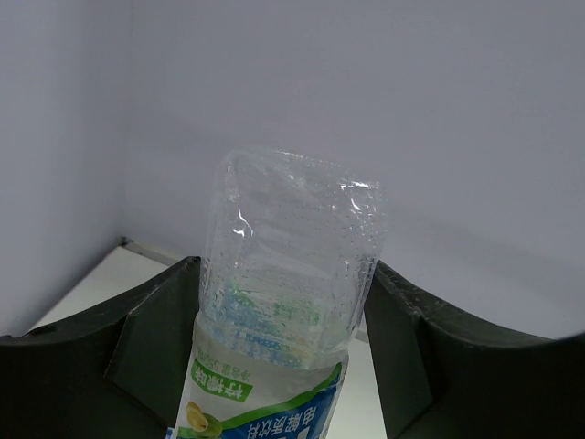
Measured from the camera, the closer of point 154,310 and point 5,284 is point 154,310.
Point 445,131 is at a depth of 52 centimetres.
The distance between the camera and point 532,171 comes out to 53 centimetres.
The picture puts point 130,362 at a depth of 8 centimetres.
